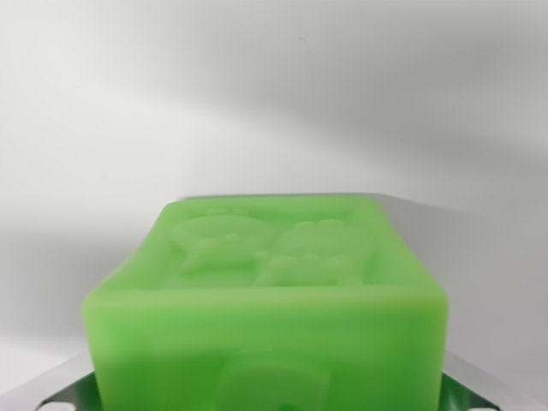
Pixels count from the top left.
z offset the spot at pixel 462,265 from the spot at pixel 276,292	5cm
z offset the spot at pixel 447,199 from the spot at pixel 358,259	3cm
z offset the spot at pixel 235,47 from the spot at pixel 228,387	3cm
the spot at pixel 178,53 camera range	11cm
the spot at pixel 358,259 to the spot at pixel 178,53 straight line	7cm
